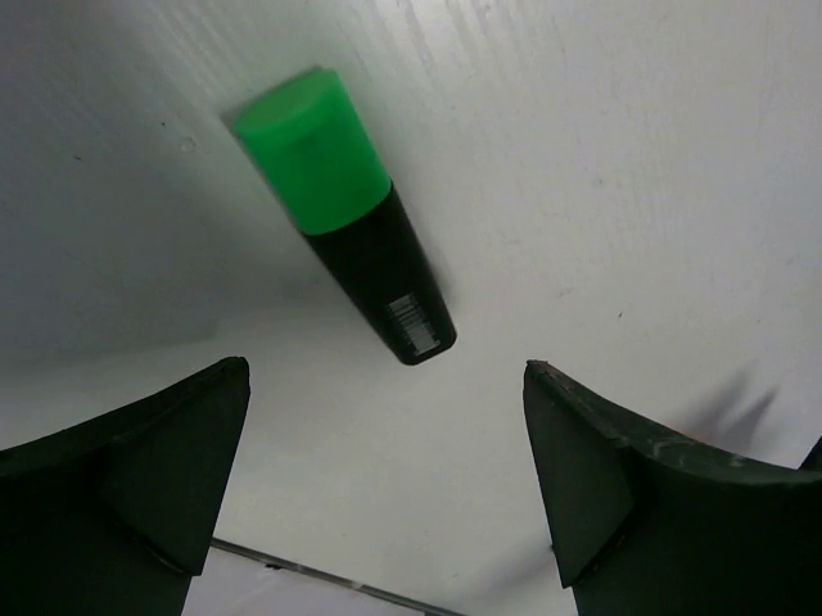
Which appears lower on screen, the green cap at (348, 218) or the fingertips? the fingertips
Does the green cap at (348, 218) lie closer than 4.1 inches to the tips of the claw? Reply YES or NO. YES
